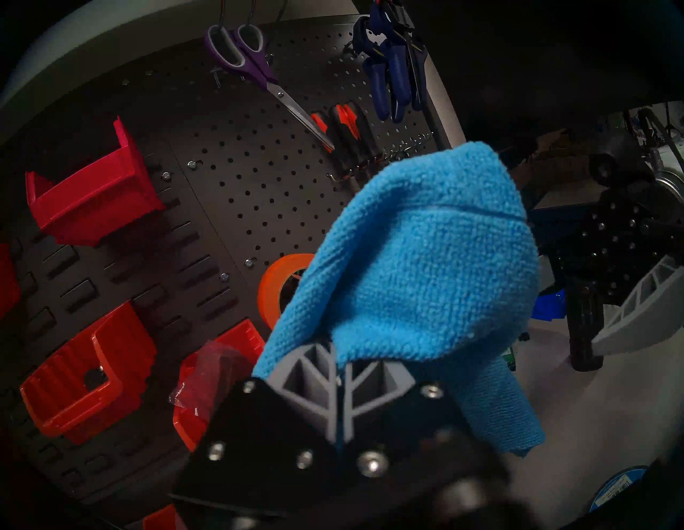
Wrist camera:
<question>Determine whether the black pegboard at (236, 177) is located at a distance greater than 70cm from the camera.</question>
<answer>no</answer>
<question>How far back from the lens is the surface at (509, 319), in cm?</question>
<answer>9.2</answer>
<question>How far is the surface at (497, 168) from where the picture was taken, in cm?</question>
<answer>8.5</answer>
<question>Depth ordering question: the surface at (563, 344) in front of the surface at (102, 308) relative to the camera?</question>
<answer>no</answer>
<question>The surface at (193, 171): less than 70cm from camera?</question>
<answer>yes</answer>
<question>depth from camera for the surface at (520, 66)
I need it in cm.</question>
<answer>24.4</answer>
